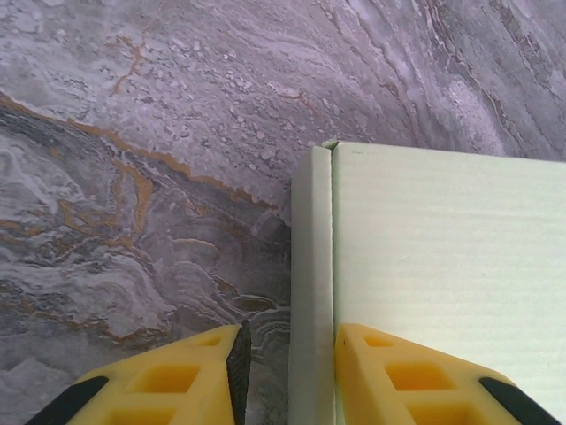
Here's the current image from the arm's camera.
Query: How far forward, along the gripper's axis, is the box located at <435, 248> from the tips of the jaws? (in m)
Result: Roughly 0.026 meters ahead of the tips.
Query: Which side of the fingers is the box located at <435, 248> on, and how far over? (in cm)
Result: 4.6 centimeters right to line up with the box located at <435, 248>.
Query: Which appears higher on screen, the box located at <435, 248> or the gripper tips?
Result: The box located at <435, 248> is higher in the image.
